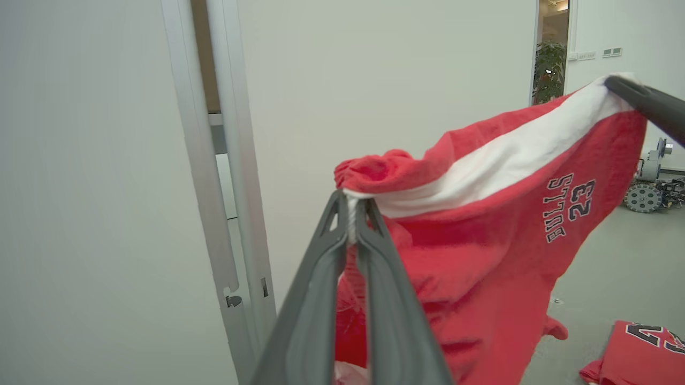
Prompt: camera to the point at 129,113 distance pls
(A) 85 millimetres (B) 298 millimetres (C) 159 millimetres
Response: (B)

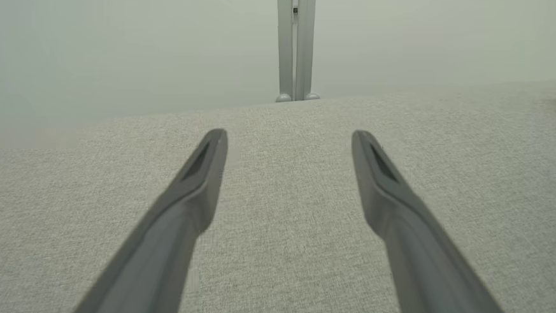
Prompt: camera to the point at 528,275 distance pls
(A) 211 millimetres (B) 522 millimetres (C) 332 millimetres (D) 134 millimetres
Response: (A)

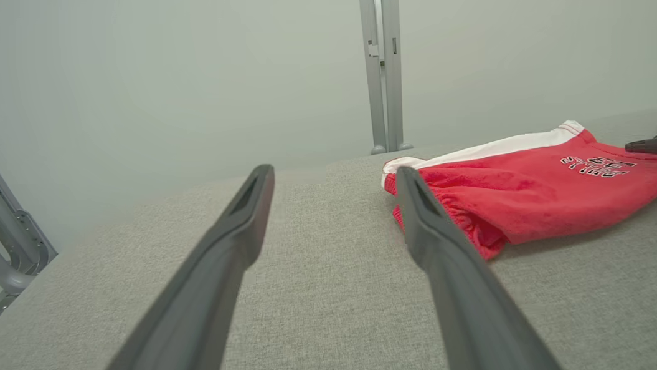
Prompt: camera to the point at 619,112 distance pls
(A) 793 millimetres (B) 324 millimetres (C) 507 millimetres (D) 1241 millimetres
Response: (A)

